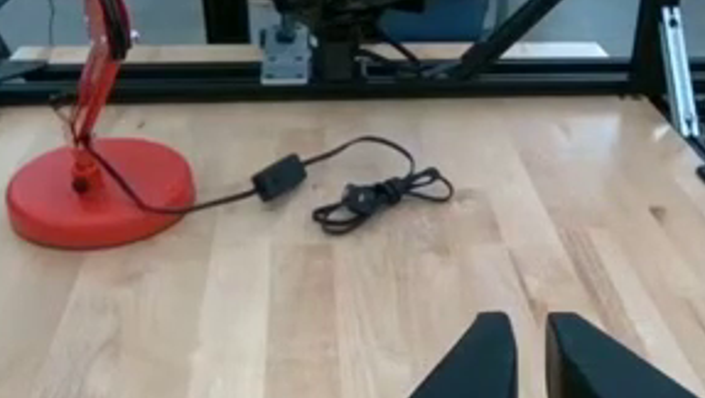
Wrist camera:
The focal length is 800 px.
Q: As seen in the photo, which lies farther from the camera: the spot at (55, 219) or the spot at (362, 350)?
A: the spot at (55, 219)
Q: From the camera, how far is the spot at (183, 337)?
A: 54.9 cm
Q: As seen in the photo, which lies farther from the camera: the spot at (13, 170) or the spot at (74, 30)?
A: the spot at (74, 30)
Q: Can you estimate how far the spot at (13, 170) is from the spot at (55, 219)?
A: 14.7 cm
Q: 5.7 cm — is the spot at (487, 327) closer than that to the camera? Reply YES or NO.
A: NO
